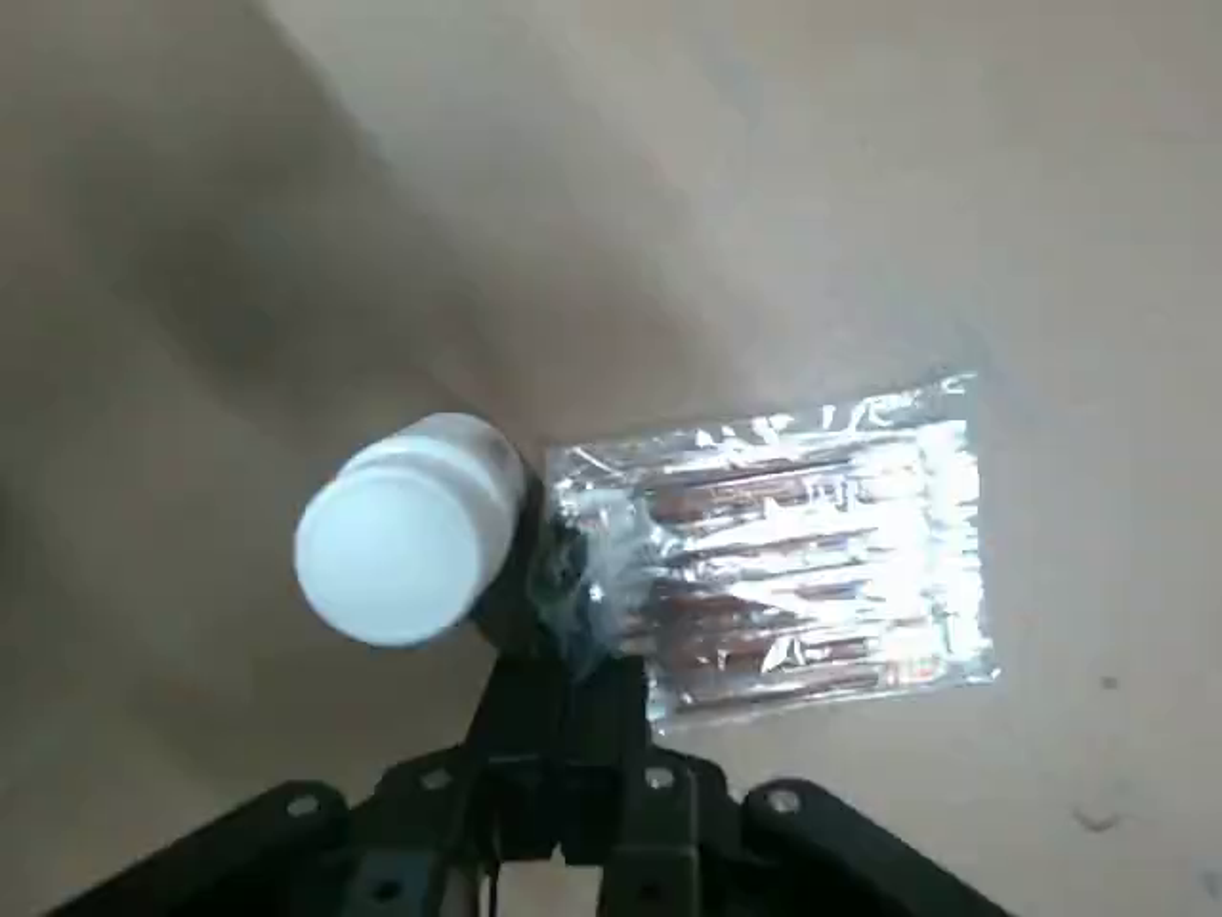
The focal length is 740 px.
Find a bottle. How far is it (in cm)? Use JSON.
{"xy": [405, 539], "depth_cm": 10.8}
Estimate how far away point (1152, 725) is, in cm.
17.7
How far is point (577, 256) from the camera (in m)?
0.159
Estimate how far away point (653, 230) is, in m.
0.159
